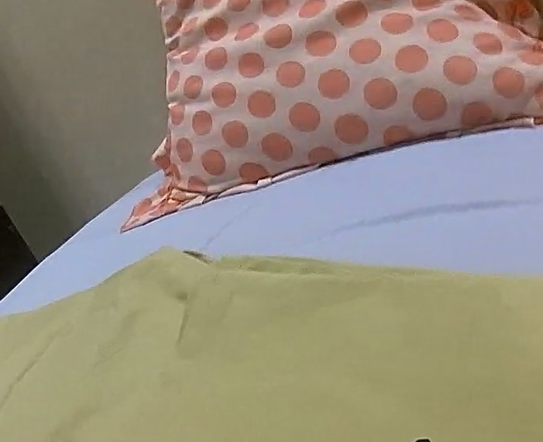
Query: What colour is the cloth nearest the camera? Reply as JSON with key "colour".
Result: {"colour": "green"}
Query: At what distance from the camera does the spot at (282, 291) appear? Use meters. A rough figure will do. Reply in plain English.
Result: I'd estimate 0.25 m.
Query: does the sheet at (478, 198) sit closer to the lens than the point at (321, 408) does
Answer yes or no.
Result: No.
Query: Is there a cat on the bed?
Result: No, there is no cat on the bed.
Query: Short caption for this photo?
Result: Pillow and cloth on a bed
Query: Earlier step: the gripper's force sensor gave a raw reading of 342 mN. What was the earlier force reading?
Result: The earlier force reading was 342 mN.
